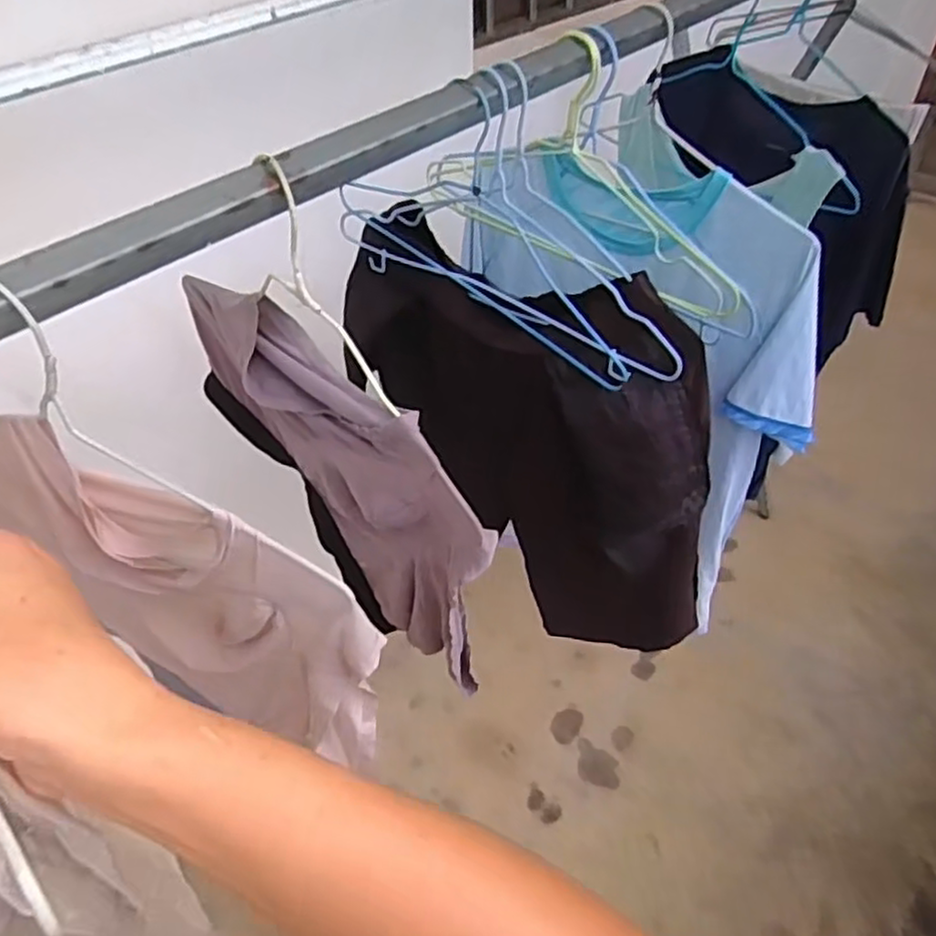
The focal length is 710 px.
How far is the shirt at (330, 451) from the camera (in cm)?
65.6
